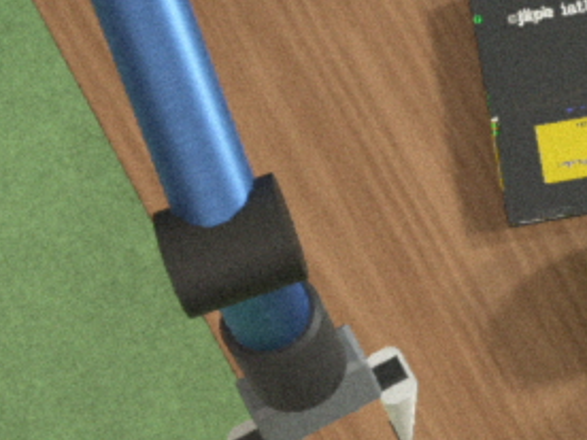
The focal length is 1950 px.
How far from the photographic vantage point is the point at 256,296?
0.94 metres

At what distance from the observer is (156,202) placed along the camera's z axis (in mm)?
1428

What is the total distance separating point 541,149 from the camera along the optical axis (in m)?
1.38

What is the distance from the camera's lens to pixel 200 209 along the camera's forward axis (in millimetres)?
916

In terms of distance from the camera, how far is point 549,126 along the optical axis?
1.38 m

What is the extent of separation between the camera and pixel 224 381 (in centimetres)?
230.7

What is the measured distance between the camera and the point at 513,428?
1375mm

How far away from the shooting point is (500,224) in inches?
54.98

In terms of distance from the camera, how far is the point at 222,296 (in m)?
0.93
